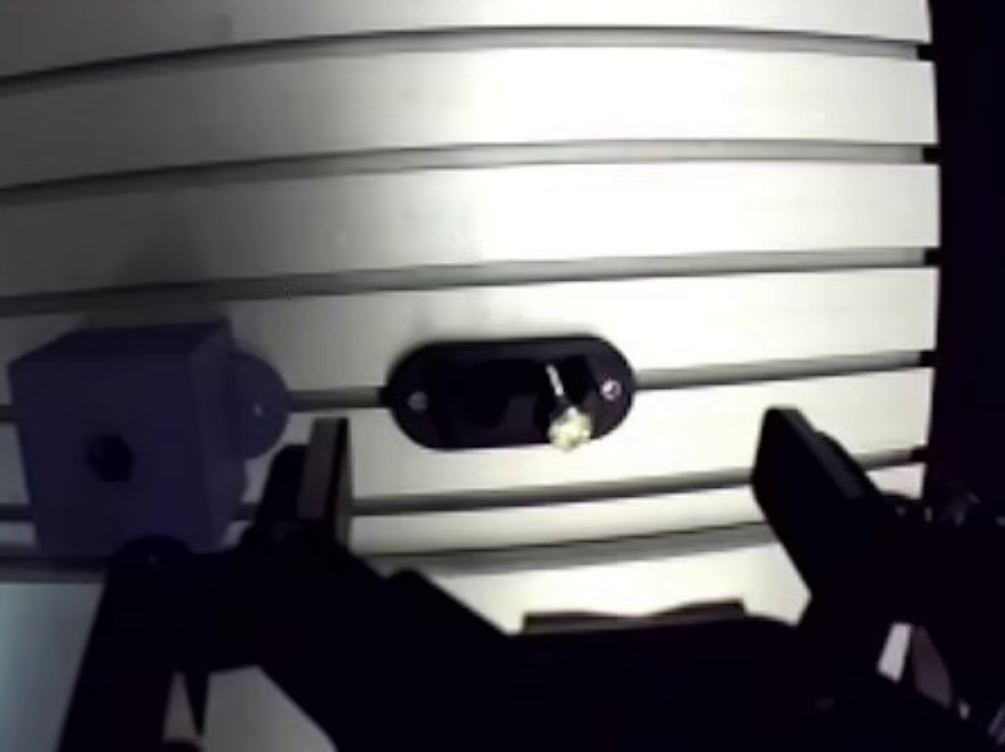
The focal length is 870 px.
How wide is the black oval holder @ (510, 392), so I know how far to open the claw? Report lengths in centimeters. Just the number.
4.5
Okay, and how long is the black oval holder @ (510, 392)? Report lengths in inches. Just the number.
4.3
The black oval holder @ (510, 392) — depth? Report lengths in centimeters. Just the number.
35.0
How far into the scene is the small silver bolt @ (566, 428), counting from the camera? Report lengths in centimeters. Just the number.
32.1
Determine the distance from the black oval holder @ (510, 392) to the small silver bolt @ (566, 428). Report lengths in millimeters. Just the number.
36
